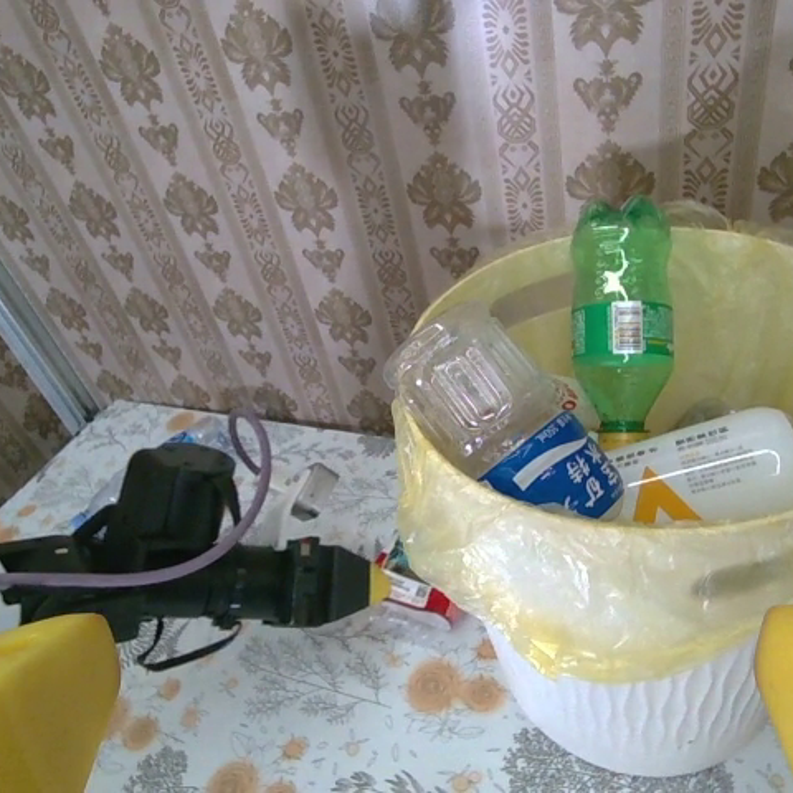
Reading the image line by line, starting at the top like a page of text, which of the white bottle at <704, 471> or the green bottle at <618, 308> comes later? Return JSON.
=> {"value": "the white bottle"}
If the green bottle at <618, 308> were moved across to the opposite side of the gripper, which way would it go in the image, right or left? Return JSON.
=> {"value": "left"}
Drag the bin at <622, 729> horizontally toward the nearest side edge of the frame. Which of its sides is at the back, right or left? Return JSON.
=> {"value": "left"}
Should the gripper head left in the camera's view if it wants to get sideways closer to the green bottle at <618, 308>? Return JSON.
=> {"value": "no"}
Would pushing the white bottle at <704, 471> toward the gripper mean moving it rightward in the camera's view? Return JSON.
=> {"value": "no"}
